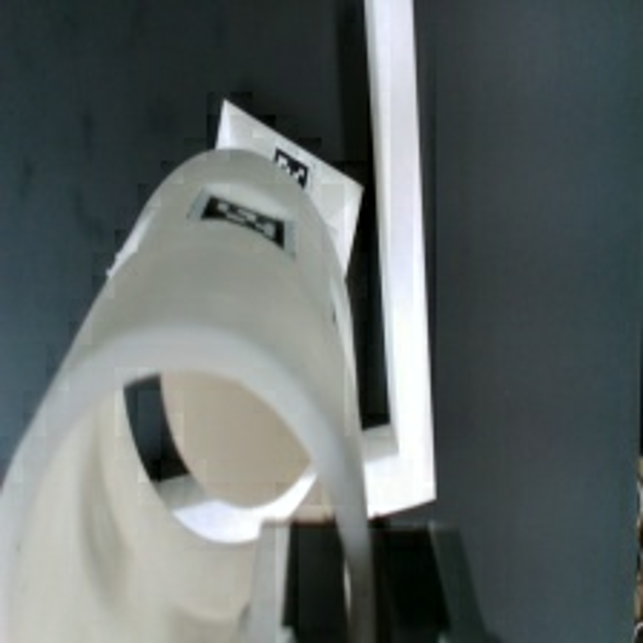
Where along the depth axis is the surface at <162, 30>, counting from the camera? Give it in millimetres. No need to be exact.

about 260 millimetres

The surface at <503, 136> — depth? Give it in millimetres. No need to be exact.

about 278 millimetres

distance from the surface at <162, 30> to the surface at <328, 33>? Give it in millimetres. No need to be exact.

about 95 millimetres

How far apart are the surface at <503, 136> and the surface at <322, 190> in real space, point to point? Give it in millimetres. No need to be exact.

about 114 millimetres

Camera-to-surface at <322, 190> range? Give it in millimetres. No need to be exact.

about 260 millimetres

